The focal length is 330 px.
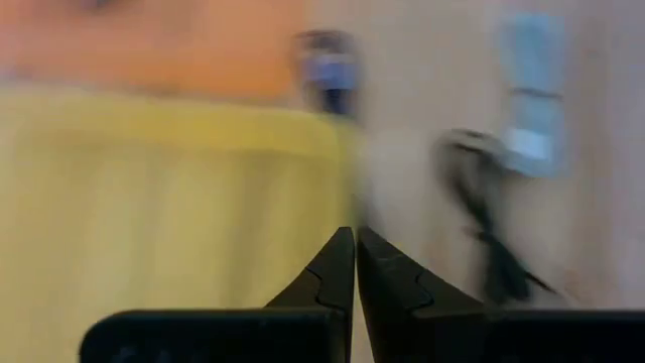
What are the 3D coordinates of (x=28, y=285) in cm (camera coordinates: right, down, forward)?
(-19.1, 6.5, 20.8)

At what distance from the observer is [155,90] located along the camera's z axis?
0.726 feet

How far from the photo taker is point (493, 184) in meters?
0.21

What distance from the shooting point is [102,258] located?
0.688 feet

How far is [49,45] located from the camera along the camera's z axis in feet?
0.74

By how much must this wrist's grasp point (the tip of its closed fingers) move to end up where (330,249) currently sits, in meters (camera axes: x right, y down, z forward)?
(-0.009, -0.002, -0.023)

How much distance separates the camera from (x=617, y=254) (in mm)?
212

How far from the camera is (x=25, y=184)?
0.21 meters

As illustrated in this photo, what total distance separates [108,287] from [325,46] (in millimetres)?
214

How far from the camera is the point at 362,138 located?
21.8cm

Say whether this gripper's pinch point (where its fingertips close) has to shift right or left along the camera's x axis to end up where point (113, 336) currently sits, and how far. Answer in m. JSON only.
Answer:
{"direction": "left", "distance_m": 0.033}

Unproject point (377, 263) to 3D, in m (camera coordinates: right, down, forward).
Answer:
(0.012, 0.019, 0.077)

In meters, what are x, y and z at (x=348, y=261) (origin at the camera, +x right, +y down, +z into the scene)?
(0.005, 0.018, 0.079)

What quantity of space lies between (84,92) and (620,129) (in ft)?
1.20

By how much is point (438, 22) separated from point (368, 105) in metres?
0.08

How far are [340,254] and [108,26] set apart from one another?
248 mm

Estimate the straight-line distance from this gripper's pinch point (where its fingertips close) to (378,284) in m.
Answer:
0.03

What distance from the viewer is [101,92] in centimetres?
22.1

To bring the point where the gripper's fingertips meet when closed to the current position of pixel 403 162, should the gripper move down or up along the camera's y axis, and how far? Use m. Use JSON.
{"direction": "up", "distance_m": 0.034}

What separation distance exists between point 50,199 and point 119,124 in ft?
0.22

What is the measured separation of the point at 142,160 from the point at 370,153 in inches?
5.96

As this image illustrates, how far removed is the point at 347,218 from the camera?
8.36 inches
